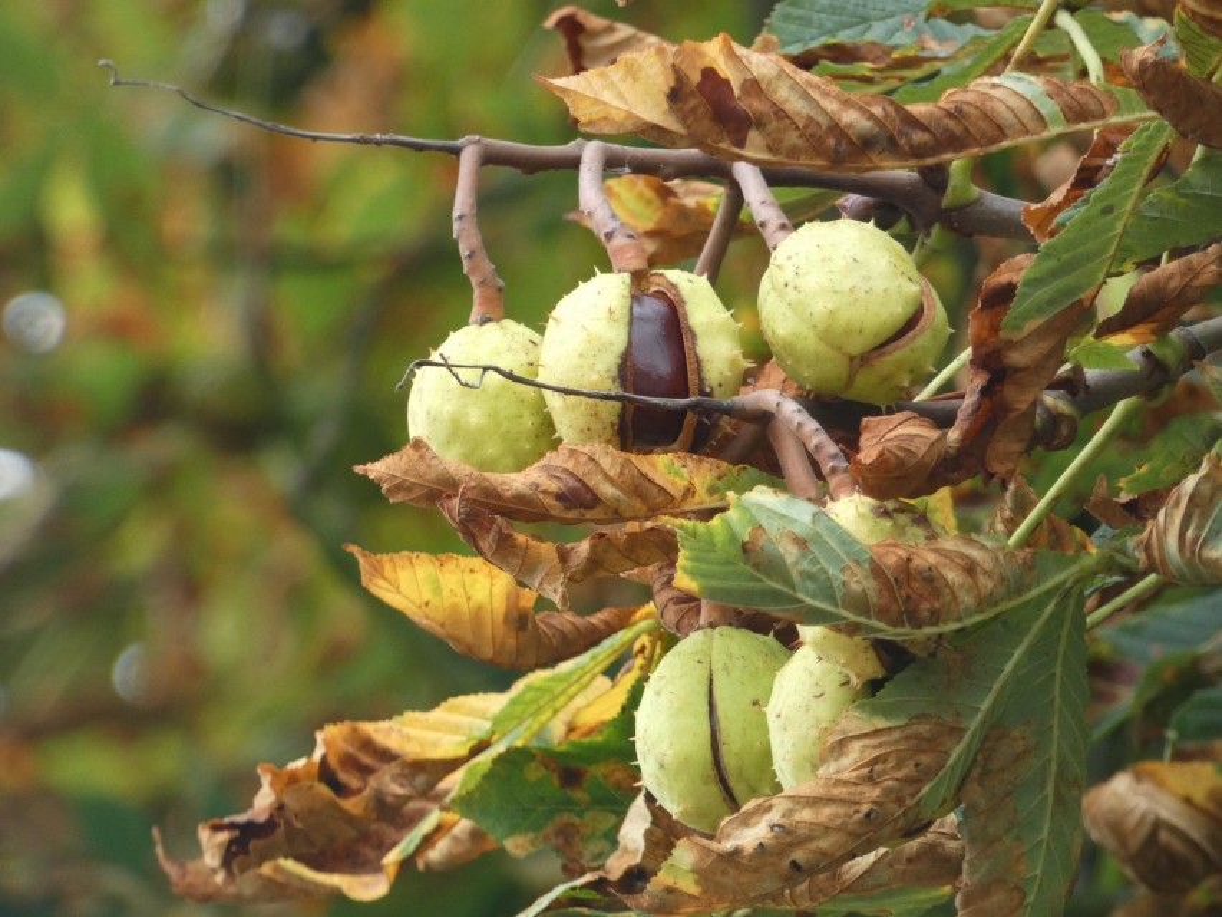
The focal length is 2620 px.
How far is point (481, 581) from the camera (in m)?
0.747
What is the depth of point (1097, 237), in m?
0.654
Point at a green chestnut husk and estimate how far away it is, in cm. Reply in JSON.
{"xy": [638, 358], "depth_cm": 66.9}
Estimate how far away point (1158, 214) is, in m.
0.664
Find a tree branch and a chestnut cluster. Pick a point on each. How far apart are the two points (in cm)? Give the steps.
Tree branch: pixel (664, 168), depth ≈ 73.0 cm
Chestnut cluster: pixel (683, 349), depth ≈ 67.2 cm
Difference across the image ≈ 5.3 cm
Depth difference = 73.0 - 67.2 = 5.8 cm
Straight-line distance = √(difference across the image² + depth difference²) = √(5.3² + 5.8²) = 7.9 cm
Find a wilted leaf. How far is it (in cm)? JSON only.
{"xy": [823, 112], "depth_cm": 66.4}
